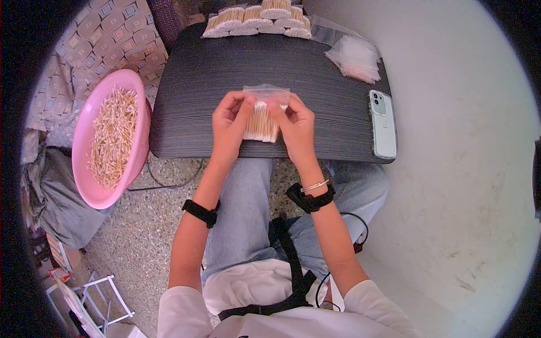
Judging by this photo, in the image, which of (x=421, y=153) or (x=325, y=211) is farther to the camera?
(x=421, y=153)

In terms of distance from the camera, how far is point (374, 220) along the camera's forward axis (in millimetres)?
613

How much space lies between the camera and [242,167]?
1.065 ft

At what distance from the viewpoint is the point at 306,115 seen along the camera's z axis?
0.865ft

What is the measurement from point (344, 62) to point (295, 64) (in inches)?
4.65

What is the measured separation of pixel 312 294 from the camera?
1.167 ft

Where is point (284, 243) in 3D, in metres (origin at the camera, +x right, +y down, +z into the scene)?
(0.002, 0.179, 0.456)

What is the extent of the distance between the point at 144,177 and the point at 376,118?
1.044 m

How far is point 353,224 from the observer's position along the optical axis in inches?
16.90

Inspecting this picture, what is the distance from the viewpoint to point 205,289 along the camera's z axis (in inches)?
13.02

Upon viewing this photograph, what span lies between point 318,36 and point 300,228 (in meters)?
0.531

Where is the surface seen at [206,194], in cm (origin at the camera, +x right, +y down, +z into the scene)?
(-12.7, 2.6, 26.7)

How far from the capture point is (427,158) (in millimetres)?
324

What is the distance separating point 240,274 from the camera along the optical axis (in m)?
0.338

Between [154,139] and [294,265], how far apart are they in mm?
434

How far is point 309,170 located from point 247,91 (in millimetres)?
165

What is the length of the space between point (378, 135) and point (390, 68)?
0.754 feet

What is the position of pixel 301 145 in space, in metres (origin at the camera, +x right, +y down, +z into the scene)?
(0.029, -0.054, 0.273)

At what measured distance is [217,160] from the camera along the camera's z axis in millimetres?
259
